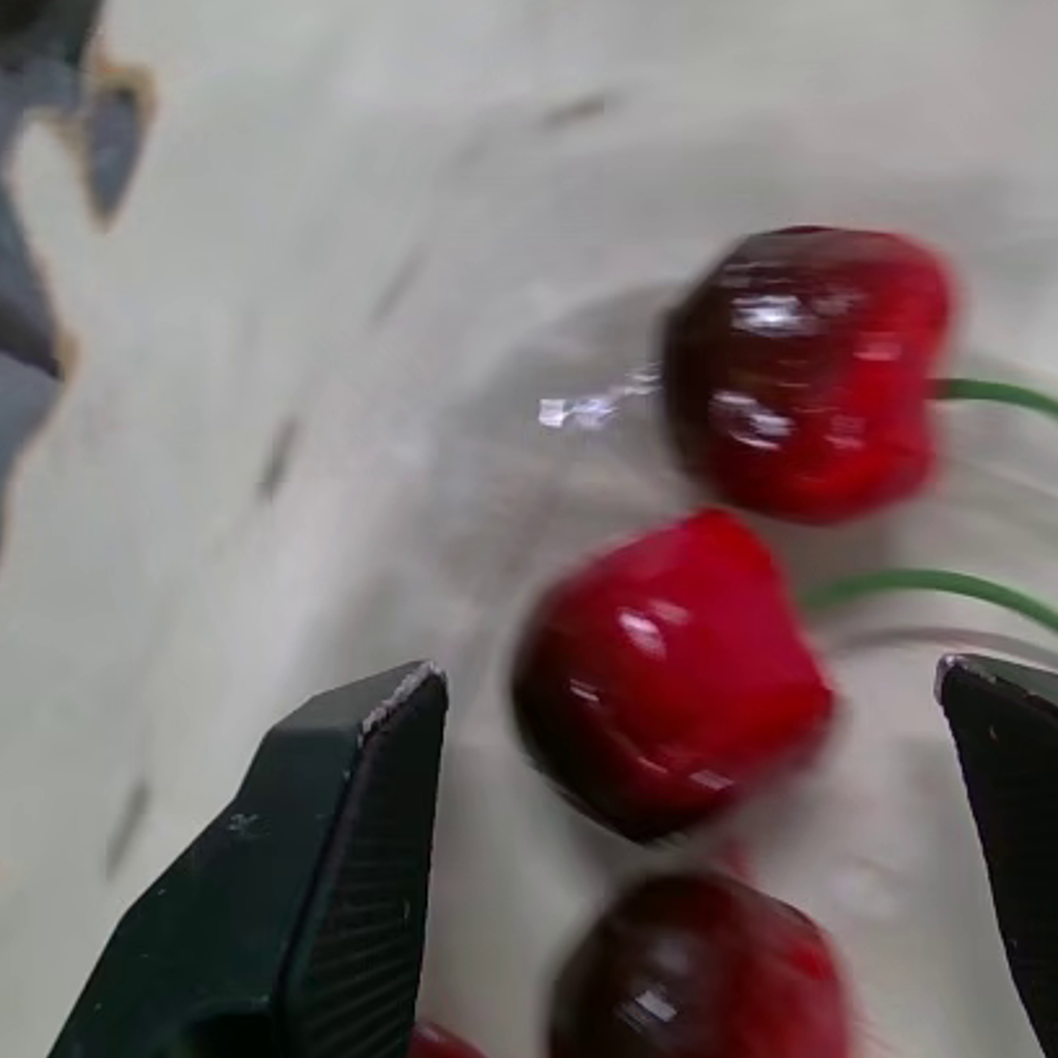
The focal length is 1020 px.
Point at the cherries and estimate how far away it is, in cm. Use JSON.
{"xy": [667, 670], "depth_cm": 9.2}
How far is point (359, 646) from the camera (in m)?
0.117
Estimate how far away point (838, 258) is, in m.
0.095
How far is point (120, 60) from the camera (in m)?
0.128
